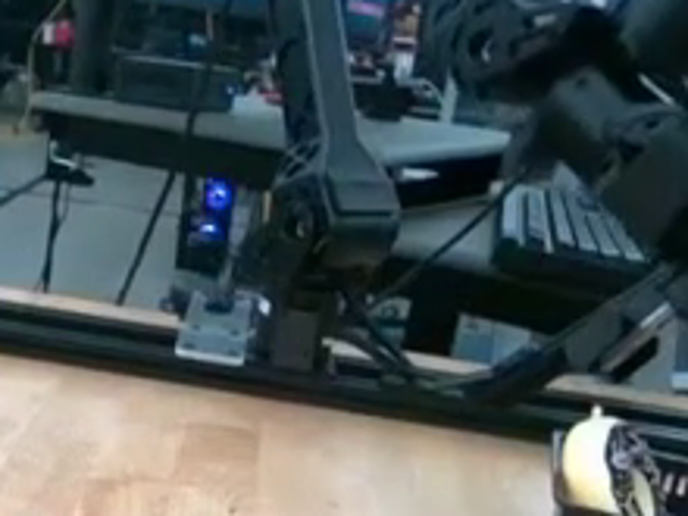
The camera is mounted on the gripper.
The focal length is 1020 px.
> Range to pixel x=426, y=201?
1.210 m
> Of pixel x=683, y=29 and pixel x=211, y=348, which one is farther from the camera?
pixel x=211, y=348
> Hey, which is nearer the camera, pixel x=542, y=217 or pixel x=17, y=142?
pixel x=542, y=217
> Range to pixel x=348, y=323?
0.769 m
